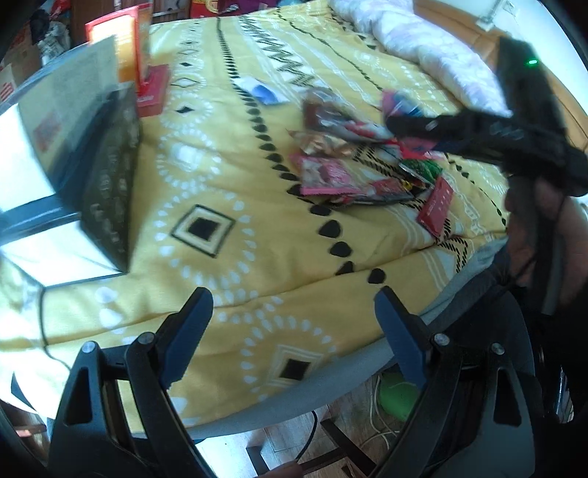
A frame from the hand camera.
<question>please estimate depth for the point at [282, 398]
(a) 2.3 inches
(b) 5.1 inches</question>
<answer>b</answer>
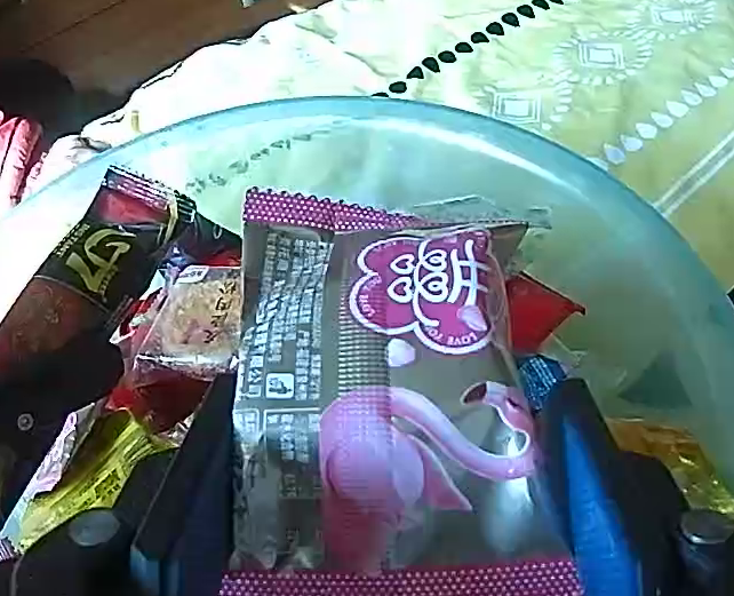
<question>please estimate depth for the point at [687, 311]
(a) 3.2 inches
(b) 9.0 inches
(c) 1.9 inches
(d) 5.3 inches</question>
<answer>b</answer>
